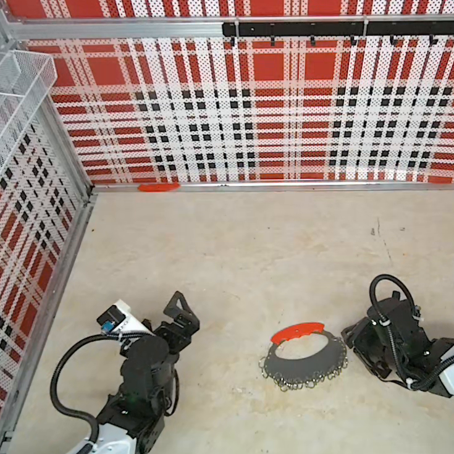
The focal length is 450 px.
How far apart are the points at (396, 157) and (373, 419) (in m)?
0.701
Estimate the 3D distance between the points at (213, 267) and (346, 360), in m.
0.384
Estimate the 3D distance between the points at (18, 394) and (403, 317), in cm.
78.3
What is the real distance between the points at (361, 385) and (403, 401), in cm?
8.3
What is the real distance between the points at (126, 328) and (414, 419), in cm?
55.2
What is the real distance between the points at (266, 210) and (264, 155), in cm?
16.4
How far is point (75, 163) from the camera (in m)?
1.185
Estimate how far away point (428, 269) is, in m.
1.076
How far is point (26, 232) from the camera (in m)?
1.020
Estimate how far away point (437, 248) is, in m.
1.113
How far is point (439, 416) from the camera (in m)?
0.854
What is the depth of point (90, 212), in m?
1.210
